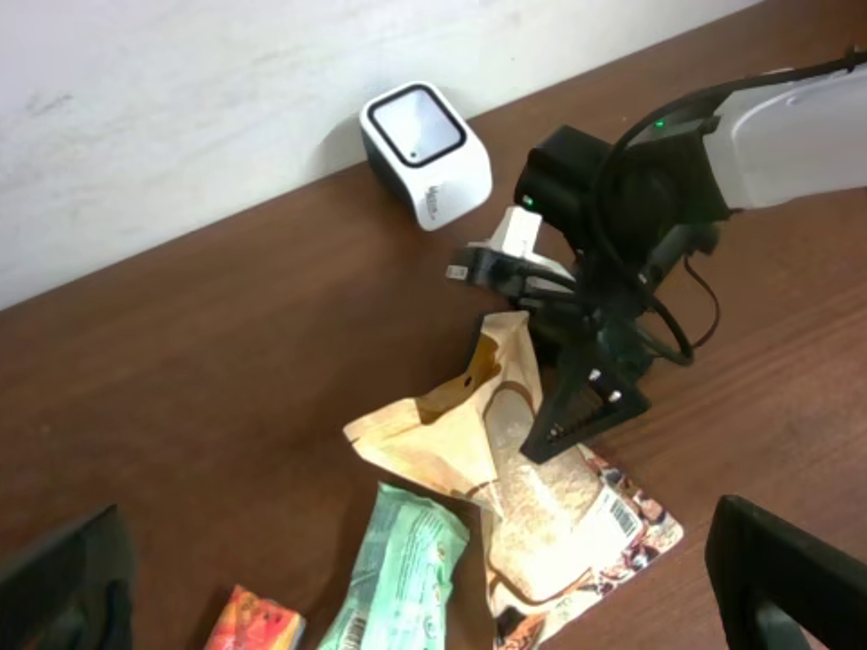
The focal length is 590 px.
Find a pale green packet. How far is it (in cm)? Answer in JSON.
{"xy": [391, 620], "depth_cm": 34.8}
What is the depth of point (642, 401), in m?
0.348
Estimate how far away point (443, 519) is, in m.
0.385
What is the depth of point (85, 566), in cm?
8.3
